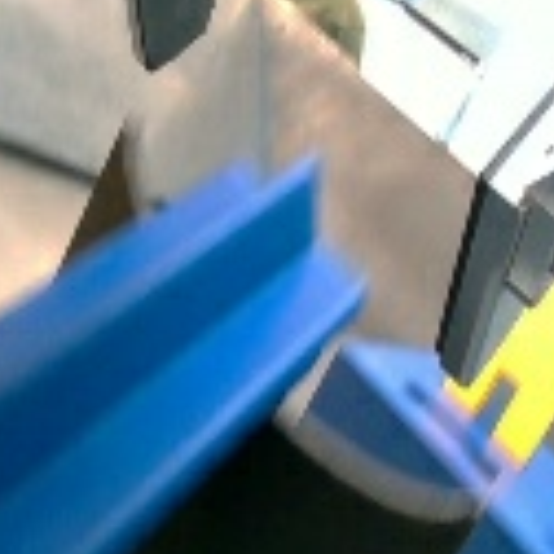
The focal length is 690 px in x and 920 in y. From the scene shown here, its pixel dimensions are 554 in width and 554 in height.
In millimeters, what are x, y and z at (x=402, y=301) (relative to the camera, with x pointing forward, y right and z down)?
(590, 107, 16)

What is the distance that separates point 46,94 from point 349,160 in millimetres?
314

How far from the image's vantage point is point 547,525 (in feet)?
0.982

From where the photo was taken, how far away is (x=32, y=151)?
1.221 feet

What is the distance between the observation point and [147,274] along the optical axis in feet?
0.403

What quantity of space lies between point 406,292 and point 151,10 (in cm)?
45.3

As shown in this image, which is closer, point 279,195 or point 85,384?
point 85,384

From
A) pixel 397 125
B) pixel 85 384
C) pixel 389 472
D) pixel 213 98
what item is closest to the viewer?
pixel 85 384

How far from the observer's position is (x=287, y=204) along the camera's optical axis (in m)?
0.145

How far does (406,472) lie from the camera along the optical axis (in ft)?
0.909

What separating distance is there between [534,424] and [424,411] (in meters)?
0.089

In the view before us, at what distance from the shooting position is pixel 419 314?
0.583m

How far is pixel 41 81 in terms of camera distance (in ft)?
1.255

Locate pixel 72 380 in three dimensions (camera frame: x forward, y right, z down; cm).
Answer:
(11.2, -3.4, 1.3)

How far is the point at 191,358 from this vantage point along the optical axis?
0.131 m

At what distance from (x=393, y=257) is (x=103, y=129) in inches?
10.87

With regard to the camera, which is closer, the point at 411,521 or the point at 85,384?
the point at 85,384

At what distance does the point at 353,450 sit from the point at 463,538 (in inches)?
5.61

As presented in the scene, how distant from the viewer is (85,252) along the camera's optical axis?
192 mm

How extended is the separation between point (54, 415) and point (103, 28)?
366 mm

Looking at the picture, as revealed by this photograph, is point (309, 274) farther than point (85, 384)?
Yes

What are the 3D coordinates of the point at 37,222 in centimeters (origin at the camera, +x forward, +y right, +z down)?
(32.0, -11.2, -1.9)

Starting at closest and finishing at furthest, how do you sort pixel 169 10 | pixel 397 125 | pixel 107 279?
1. pixel 107 279
2. pixel 169 10
3. pixel 397 125
